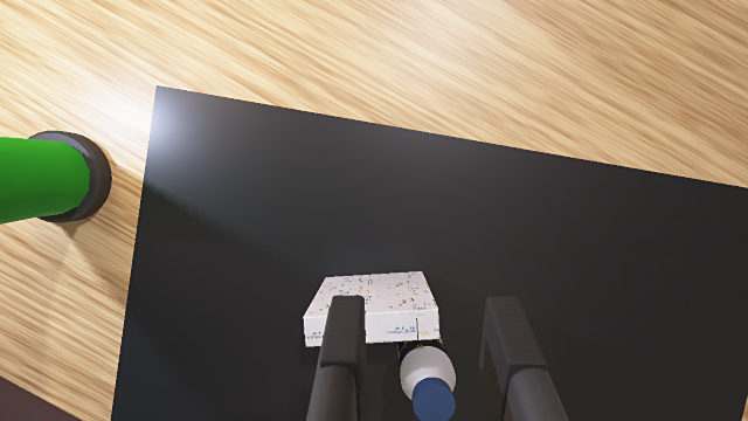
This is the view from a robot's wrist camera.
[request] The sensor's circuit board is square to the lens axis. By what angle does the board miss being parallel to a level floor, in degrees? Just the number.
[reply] 4
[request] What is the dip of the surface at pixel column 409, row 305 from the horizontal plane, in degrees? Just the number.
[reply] 89
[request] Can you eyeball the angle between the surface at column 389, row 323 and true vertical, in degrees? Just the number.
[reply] 90
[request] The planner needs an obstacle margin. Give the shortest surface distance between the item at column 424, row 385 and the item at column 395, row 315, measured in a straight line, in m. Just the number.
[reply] 0.024
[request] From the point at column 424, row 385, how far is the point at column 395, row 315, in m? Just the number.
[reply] 0.055
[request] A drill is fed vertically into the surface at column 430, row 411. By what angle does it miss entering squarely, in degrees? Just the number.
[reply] 0
